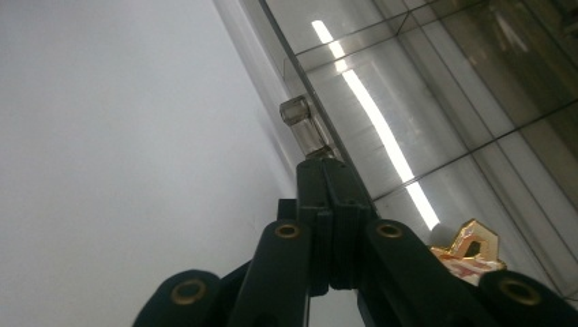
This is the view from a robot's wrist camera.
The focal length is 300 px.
viewer distance to point (23, 184): 13 cm
distance point (334, 179) to point (351, 102): 8 cm
viewer distance to the handle: 13 cm
